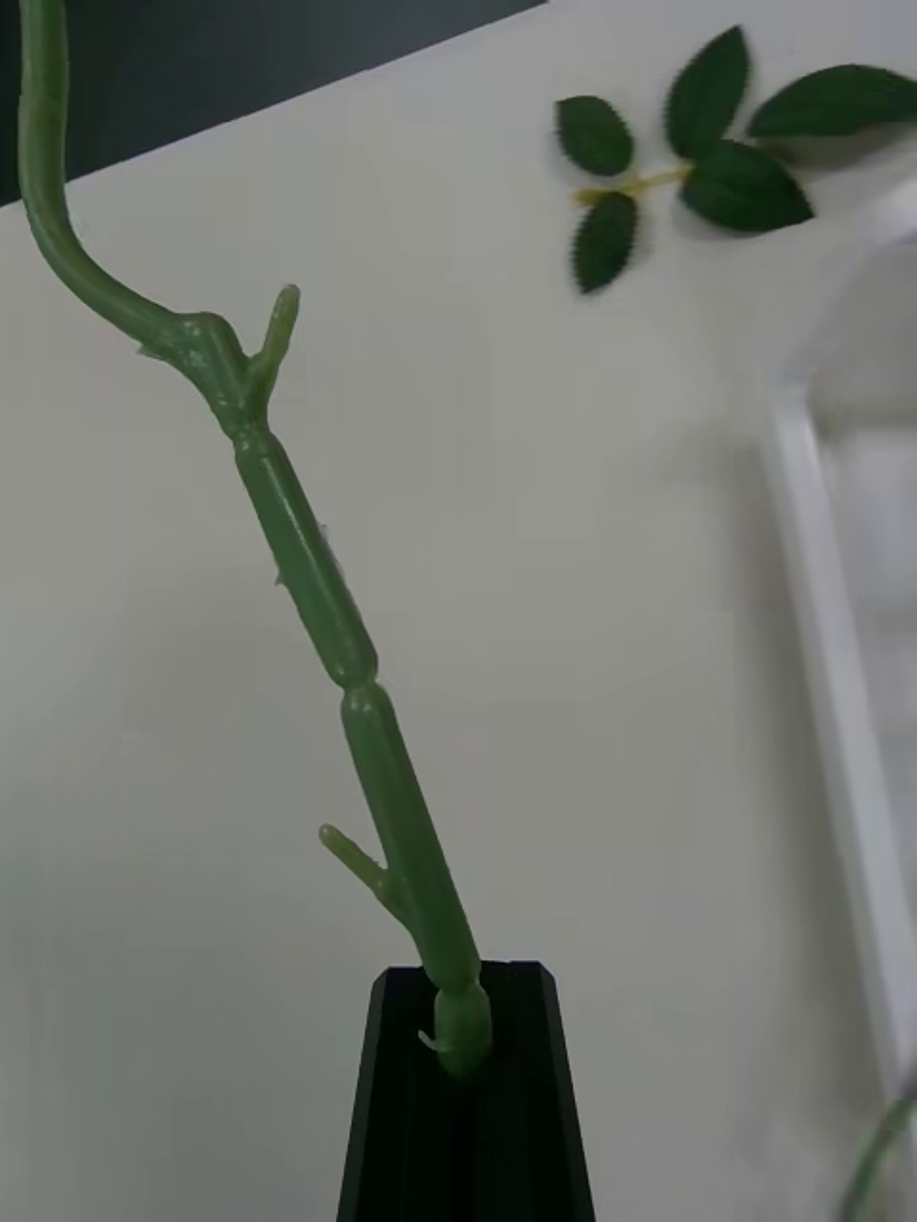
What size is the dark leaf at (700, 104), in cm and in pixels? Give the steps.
True span ≈ 5.9 cm
Endpoints: (676, 154), (740, 28)
Apparent span = √((740 − 676)² + (154 − 28)²) = 141 px
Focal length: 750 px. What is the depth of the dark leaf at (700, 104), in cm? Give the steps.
Depth = focal length × true span ÷ apparent span = 750 × 5.9 ÷ 141 = 31.4 cm
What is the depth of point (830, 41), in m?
0.319
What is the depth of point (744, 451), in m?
0.327
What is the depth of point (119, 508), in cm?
45.3
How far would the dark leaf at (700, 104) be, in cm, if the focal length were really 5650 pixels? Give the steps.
Depth = focal length × true span ÷ apparent span = 5650 × 5.9 ÷ 141 = 236.4 cm
